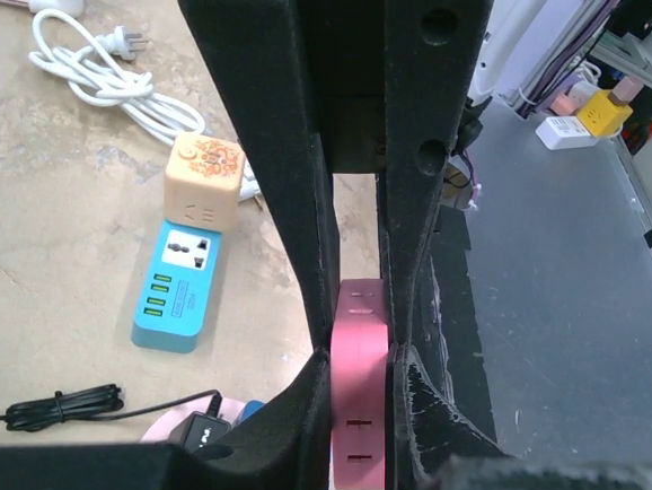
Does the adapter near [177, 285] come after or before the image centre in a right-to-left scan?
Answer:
after
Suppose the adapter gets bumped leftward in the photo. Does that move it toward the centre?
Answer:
no
